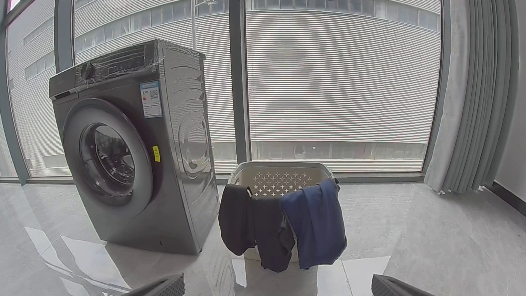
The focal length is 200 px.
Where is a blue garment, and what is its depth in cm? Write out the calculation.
Location: (312, 209)
Endpoints: (293, 232), (342, 217)
Apparent size = √((342 - 293)² + (232 - 217)²) = 51 px
Physical size ≈ 16.7 cm
Depth = focal length × physical size / apparent size = 200 × 16.7 / 51 = 65.5 cm
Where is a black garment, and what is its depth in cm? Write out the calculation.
Location: (234, 216)
Endpoints: (232, 184), (239, 255)
Apparent size = √((239 - 232)² + (255 - 184)²) = 71 px
Physical size ≈ 24.7 cm
Depth = focal length × physical size / apparent size = 200 × 24.7 / 71 = 69.6 cm
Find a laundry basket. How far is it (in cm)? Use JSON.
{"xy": [268, 178], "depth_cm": 91.0}
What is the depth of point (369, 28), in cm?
108.3
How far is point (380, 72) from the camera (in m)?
1.205
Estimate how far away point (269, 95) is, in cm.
129.3
